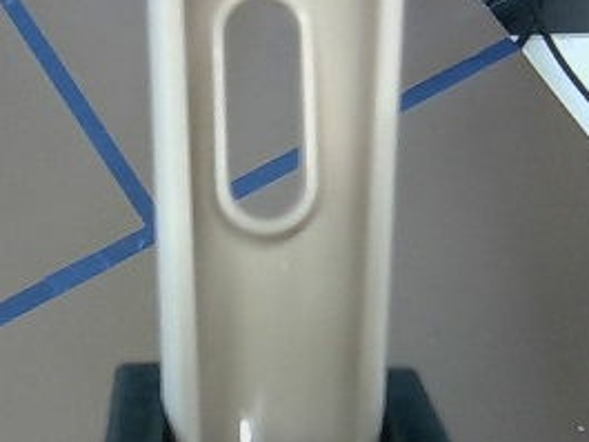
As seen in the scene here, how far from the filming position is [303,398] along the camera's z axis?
0.159 metres

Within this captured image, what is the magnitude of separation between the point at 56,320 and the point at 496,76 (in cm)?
29.6

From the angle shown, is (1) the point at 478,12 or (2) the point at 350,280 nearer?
(2) the point at 350,280

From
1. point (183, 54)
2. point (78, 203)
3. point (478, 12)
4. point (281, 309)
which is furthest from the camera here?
point (478, 12)

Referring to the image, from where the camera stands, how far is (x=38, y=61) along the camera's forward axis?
1.680 feet

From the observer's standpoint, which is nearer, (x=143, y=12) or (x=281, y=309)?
(x=281, y=309)

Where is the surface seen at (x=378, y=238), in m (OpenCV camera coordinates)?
(0.012, 0.002, 0.146)

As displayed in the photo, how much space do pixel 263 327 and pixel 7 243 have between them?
0.334 meters

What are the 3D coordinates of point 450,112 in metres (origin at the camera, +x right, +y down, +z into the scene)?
(0.086, -0.061, 0.585)

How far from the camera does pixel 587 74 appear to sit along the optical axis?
654 millimetres

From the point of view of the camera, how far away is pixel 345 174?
15.4cm

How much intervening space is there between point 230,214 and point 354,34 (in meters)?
0.032

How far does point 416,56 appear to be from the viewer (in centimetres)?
59.6

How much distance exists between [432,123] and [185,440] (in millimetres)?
454

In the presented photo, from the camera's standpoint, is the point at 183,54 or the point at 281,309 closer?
the point at 183,54

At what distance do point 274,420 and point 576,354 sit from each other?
16.09 inches

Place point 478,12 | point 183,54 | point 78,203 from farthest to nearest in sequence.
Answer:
point 478,12
point 78,203
point 183,54

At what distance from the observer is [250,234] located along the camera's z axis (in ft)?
0.517

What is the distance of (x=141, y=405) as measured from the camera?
0.141m

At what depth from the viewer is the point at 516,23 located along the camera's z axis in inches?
25.62

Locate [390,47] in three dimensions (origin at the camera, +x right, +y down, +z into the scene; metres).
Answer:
(0.013, -0.024, 0.142)

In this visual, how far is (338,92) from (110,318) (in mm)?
333

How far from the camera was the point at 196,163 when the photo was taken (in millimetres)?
149
